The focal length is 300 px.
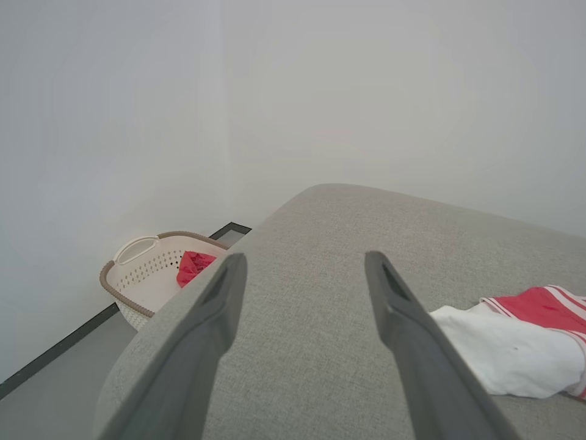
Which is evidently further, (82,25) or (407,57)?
(407,57)

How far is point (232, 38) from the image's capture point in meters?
0.790

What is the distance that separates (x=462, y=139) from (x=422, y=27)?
0.790 ft

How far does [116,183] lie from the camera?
0.665 metres

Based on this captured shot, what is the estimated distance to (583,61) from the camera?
488mm

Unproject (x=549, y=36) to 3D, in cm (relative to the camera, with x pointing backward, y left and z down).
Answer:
(-49.9, -45.6, -33.0)

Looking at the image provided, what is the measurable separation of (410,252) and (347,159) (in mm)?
458

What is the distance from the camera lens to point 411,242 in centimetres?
38.8

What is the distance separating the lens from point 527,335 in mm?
203

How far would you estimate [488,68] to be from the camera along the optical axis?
22.16 inches

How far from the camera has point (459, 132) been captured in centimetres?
63.2

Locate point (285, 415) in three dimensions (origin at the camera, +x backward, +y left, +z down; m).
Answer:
(-0.217, 0.005, 0.147)

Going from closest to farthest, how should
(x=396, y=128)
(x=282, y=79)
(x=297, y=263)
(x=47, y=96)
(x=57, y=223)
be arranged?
(x=297, y=263) < (x=47, y=96) < (x=57, y=223) < (x=396, y=128) < (x=282, y=79)

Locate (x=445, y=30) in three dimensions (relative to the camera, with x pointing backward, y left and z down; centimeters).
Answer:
(-57.2, -29.8, -37.0)

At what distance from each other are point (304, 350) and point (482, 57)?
0.636 metres

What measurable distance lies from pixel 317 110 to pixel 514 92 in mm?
424

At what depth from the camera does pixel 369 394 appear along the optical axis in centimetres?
22.4

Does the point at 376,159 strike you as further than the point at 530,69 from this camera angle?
Yes

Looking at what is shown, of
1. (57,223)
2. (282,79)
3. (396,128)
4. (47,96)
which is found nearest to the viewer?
(47,96)

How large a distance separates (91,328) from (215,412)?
25.16 inches

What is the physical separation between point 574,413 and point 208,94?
2.981ft

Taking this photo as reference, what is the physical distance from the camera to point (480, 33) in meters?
0.547

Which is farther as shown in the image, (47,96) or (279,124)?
(279,124)
